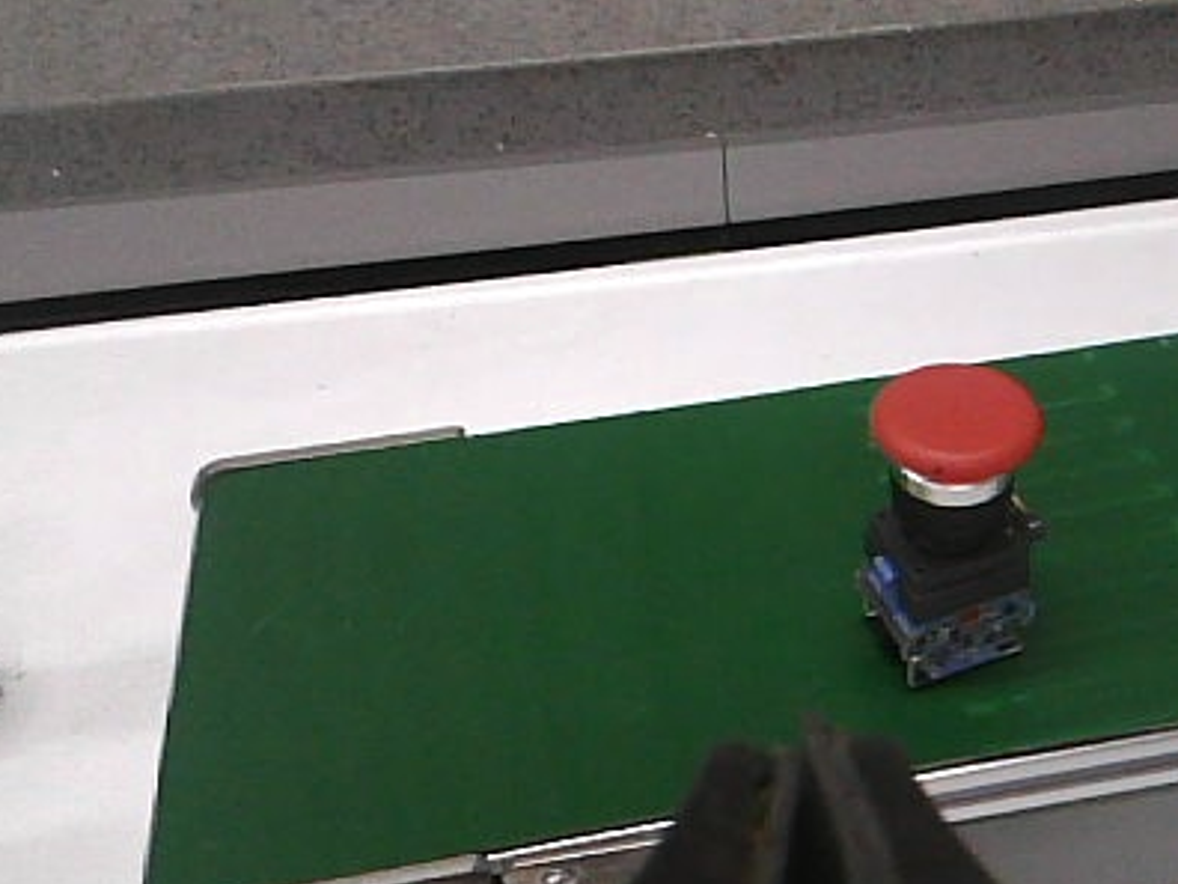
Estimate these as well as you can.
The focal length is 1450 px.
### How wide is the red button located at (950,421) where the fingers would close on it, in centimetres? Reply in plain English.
The red button located at (950,421) measures 3.9 centimetres across.

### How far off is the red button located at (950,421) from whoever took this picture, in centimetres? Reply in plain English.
The red button located at (950,421) has a depth from the camera of 33.3 centimetres.

